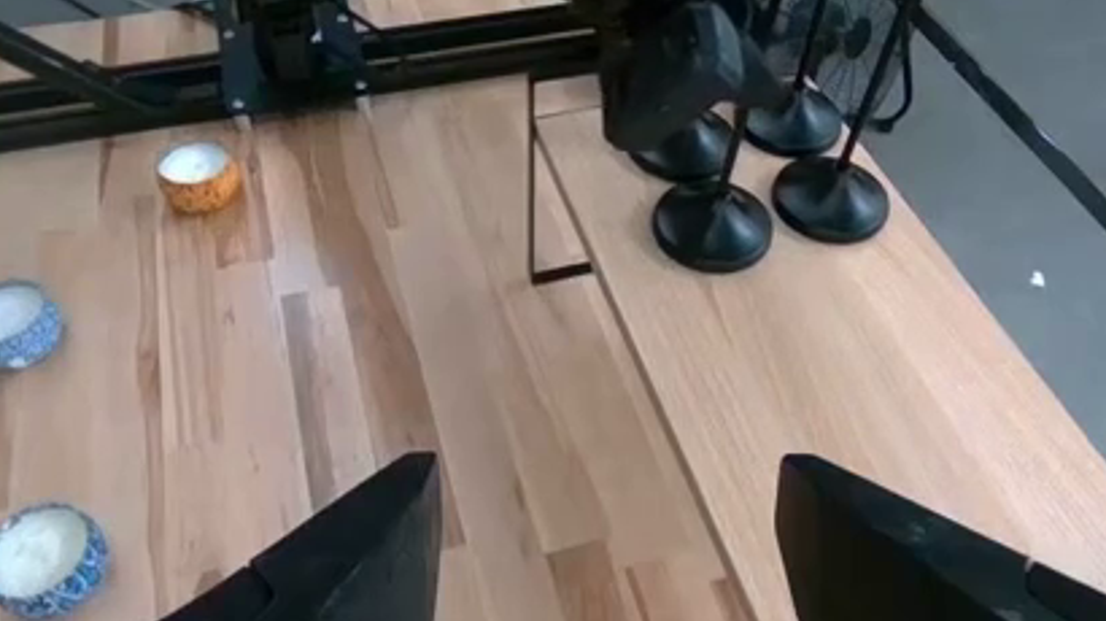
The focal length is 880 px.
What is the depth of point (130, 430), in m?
0.579
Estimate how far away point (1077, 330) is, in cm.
177.7
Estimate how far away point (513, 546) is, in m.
0.540
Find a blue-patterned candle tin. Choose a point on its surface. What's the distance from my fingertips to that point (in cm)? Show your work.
Where the fingertips would meet: at (628, 484), depth ≈ 10.9 cm
Blue-patterned candle tin: at (36, 606), depth ≈ 47.7 cm
Ahead = object depth - fingertip depth = 47.7 - 10.9 = 36.8 cm
Right of the fingertips ≈ -29.0 cm
Down from the fingertips ≈ 13.1 cm
Total distance = sqrt(ahead^2 + right^2 + down^2) = sqrt(36.8^2 + (-29.0)^2 + 13.1^2) = 48.7 cm
